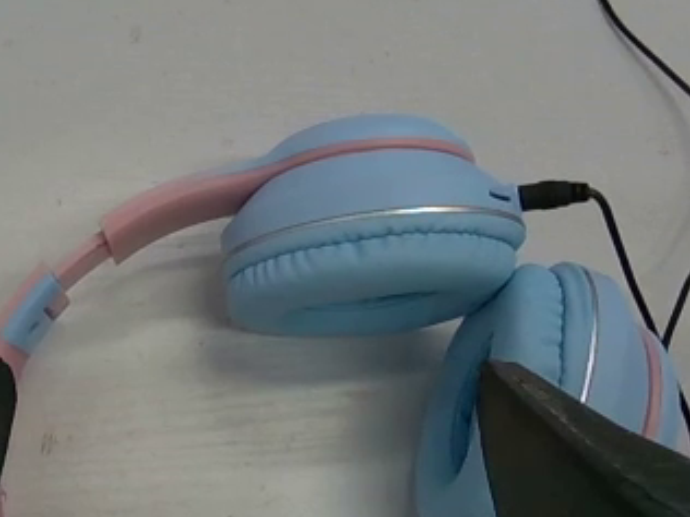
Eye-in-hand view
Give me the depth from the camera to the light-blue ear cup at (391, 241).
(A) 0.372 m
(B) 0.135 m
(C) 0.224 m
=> C
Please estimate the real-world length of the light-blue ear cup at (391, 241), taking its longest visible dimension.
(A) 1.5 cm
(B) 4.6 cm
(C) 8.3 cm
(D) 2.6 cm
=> C
